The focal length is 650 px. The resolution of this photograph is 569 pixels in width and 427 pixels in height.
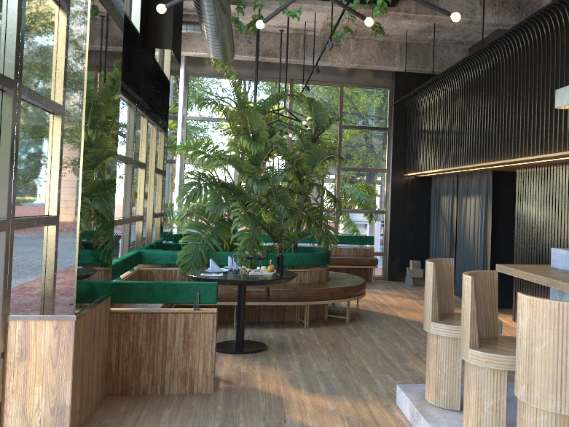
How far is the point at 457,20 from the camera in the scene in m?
3.72

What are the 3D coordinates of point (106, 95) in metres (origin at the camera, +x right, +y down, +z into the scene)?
(-1.21, -0.81, 4.60)

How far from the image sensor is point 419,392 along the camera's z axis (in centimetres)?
468

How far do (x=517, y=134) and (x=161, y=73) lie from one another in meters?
4.30

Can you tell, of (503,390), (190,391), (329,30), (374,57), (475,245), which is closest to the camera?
(503,390)

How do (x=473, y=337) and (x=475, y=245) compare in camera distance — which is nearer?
(x=473, y=337)

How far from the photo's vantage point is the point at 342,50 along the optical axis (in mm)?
11508

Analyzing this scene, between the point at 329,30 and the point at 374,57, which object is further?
the point at 374,57

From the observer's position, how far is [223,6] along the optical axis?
23.2ft

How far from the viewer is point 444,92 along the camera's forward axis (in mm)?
9827

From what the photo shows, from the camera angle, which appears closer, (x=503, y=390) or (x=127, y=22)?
(x=503, y=390)

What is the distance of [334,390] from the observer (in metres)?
5.22

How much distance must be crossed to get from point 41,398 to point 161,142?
4.40 m

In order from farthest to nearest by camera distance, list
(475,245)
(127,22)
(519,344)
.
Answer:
(475,245)
(127,22)
(519,344)

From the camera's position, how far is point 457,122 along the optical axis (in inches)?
364

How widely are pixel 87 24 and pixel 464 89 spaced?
20.2 ft

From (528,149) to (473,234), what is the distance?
3111 millimetres

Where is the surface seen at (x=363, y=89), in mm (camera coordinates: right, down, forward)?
(1523, -2422, 12433)

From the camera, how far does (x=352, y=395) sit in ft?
16.7

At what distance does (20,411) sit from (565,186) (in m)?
5.62

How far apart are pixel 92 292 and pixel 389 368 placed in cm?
277

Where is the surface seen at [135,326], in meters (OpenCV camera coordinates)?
(-1.11, 0.85, 5.12)

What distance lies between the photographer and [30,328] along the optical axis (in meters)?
4.08
